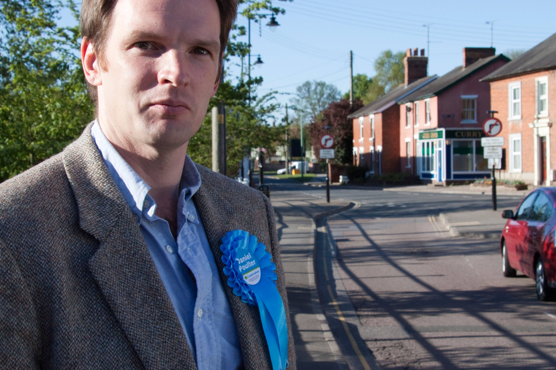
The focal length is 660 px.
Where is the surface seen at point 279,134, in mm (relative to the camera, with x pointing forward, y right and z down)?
(22400, 61, -1694)

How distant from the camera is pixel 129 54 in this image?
166 centimetres

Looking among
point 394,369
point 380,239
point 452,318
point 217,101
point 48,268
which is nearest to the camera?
point 48,268

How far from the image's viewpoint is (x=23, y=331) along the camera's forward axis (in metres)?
1.33

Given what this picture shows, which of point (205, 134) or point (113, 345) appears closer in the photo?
point (113, 345)

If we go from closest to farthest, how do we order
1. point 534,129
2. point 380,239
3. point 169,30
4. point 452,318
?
1. point 169,30
2. point 452,318
3. point 380,239
4. point 534,129

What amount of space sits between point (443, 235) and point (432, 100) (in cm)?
3174

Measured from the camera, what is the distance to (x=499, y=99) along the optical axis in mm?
41585

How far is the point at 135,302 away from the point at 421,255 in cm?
1361

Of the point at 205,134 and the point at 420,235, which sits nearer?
the point at 205,134

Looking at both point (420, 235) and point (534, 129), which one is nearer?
point (420, 235)

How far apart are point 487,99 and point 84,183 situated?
163 ft

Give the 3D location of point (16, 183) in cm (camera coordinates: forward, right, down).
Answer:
(147, -56, 0)

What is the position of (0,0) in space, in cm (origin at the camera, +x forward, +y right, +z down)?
(1236, -508, -340)

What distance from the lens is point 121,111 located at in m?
1.67

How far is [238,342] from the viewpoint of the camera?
178 centimetres

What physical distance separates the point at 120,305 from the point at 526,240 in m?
10.1

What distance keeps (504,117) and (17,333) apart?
42.7 metres

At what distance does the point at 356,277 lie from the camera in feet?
39.9

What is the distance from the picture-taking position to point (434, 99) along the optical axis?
47.8 meters

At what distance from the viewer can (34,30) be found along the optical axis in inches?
428

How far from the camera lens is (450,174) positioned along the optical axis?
46525mm

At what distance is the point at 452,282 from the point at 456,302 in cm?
166
